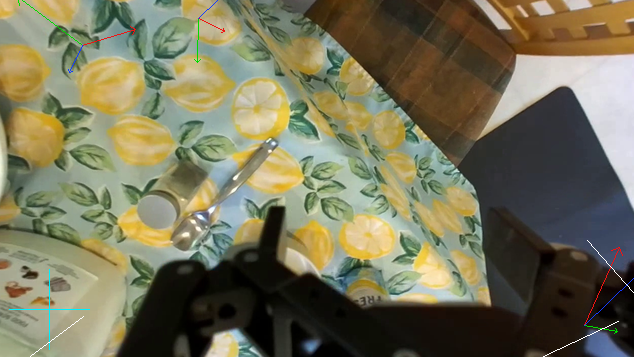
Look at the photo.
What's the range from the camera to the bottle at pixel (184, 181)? about 43.6 cm
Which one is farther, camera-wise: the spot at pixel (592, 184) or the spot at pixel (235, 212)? the spot at pixel (592, 184)
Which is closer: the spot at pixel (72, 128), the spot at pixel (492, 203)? the spot at pixel (72, 128)
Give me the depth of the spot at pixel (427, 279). about 54.7 cm
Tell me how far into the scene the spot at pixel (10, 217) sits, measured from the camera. about 50.9 cm
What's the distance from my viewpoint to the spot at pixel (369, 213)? about 50.9 cm
